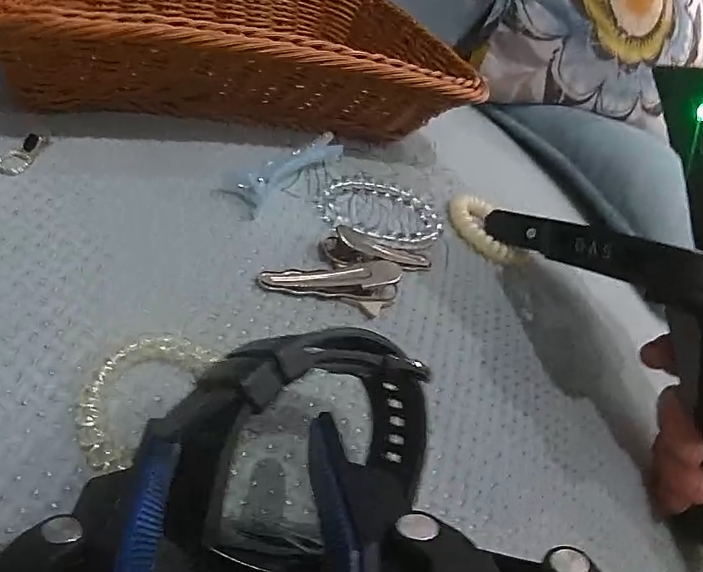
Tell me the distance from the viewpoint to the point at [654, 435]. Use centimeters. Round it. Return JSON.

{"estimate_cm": 24}

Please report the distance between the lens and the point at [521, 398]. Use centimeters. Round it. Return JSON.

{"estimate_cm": 21}

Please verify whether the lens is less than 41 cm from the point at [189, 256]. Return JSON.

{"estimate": true}

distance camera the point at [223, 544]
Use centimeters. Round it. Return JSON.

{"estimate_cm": 10}

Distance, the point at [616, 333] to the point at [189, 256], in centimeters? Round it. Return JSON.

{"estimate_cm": 26}

